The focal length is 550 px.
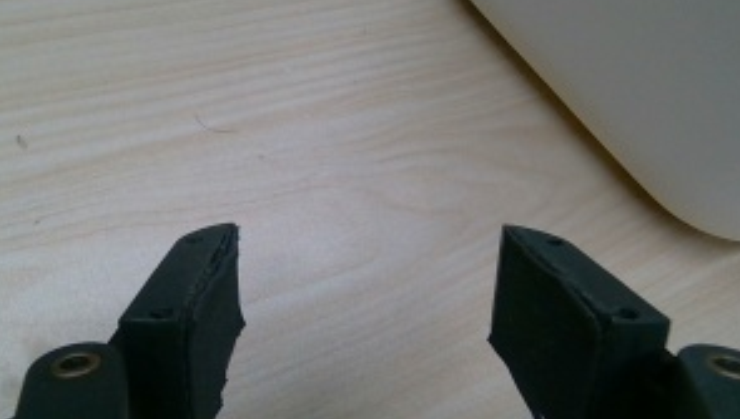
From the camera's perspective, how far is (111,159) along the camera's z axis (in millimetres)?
155

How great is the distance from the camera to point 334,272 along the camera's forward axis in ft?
0.49

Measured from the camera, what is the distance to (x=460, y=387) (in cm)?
13.7

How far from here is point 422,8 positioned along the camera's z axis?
0.22 meters

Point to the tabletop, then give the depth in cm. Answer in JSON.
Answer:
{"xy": [46, 104], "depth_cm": 16.1}

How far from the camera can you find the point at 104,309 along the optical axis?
5.11 inches

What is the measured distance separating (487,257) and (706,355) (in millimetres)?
91

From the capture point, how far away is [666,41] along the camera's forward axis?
154mm

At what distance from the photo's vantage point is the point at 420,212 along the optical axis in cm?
16.6

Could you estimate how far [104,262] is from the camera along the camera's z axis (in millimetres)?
137

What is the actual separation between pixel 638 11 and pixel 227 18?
13.1cm

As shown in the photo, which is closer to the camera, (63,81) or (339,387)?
(339,387)

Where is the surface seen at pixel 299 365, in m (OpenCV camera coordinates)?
(-0.018, 0.039, 0.132)

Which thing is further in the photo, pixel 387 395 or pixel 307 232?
pixel 307 232

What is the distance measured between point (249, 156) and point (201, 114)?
0.073 ft

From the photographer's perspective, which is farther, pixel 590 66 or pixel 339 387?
pixel 590 66

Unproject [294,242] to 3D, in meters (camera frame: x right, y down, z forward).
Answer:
(-0.021, 0.009, 0.151)

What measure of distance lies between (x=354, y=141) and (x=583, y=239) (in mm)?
76
